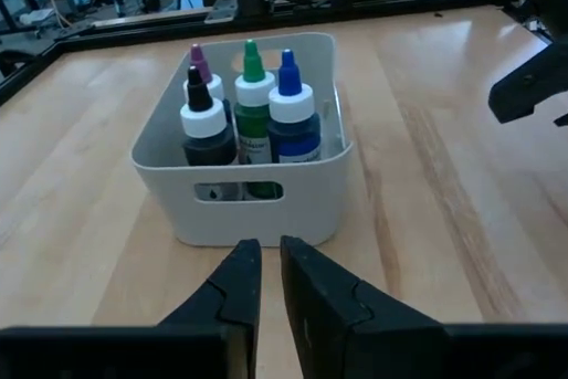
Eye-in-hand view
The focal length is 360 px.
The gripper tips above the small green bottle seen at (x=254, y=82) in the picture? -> No.
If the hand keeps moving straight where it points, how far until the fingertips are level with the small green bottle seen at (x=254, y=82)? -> Close to 14.2 centimetres.
